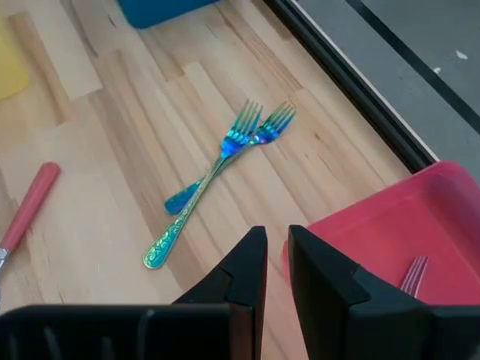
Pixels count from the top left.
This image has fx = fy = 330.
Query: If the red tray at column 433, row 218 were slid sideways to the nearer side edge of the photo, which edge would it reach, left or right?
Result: right
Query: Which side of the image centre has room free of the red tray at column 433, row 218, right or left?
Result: left
